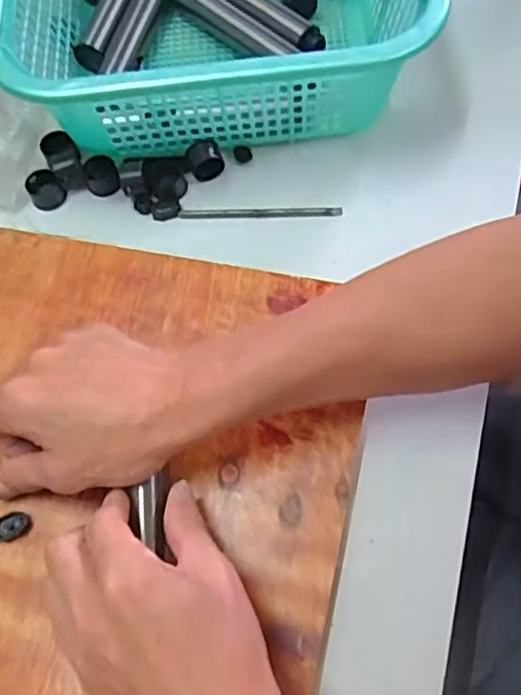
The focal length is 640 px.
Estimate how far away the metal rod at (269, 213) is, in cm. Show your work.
Endpoints: (178, 212), (342, 212)
True span ≈ 11.7 cm
Apparent span = 342 - 178 = 164 px
Distance from the camera = focal length × true span / apparent span = 640 × 11.7 / 164 = 45.7 cm
